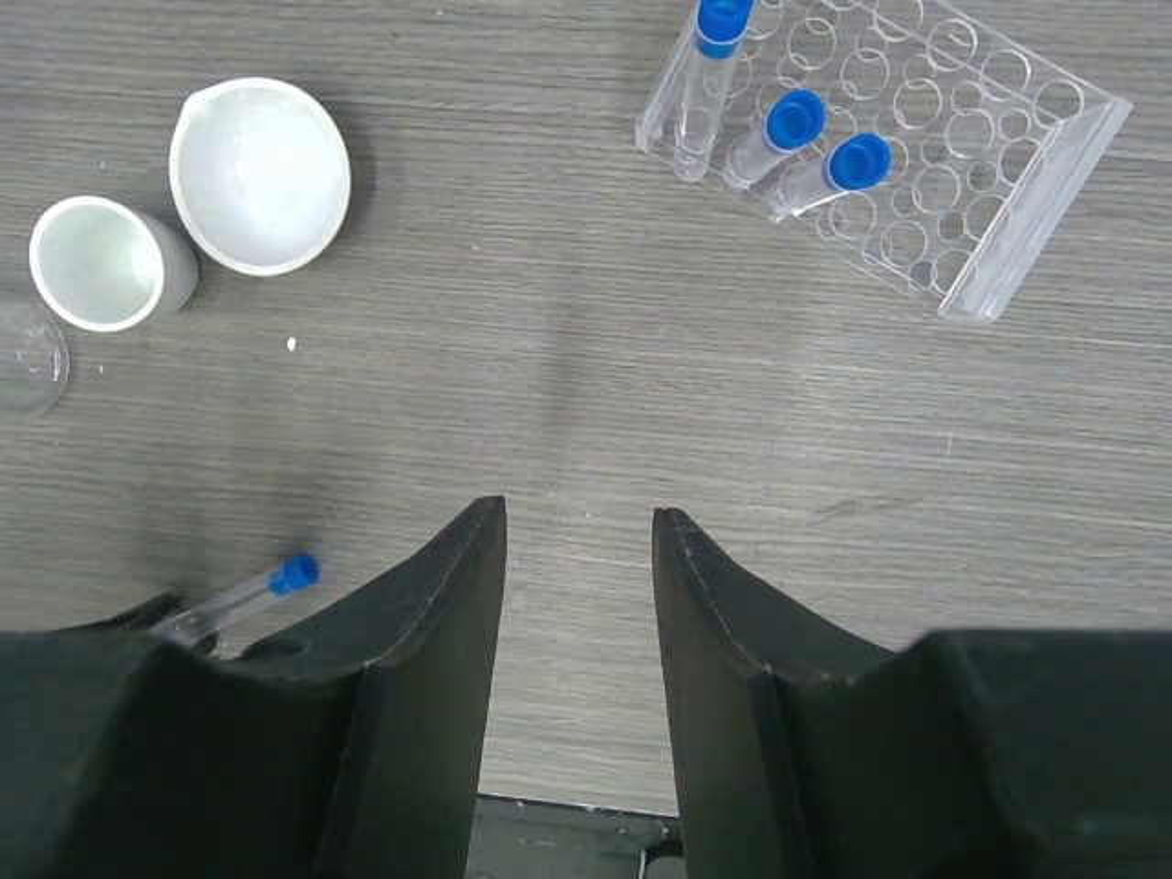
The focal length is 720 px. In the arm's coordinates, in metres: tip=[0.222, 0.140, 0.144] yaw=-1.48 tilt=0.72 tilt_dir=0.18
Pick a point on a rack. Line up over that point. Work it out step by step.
Rack: pixel (989, 165)
Where the gripper would land: (608, 430)
Error right in the picture ≈ 0.133 m
Error up in the picture ≈ 0.097 m
Picture right, in the arm's axes = (cos(yaw), sin(yaw)) = (cos(-1.48), sin(-1.48)) = (0.091, -0.996)
Picture up, in the arm's axes = (-sin(yaw), cos(yaw)) = (0.996, 0.091)
Move = error right × picture right + error up × picture up = 0.133 × (0.091, -0.996) + 0.097 × (0.996, 0.091) = (0.109, -0.124) m
New position = tip + move = (0.222, 0.140) + (0.109, -0.124) = (0.331, 0.016) m
Distance to move = √(0.109² + (-0.124)²) = 0.165 m
Lined up to begin with (within 0.02 m)? 0.165 ≥ 0.02, so no
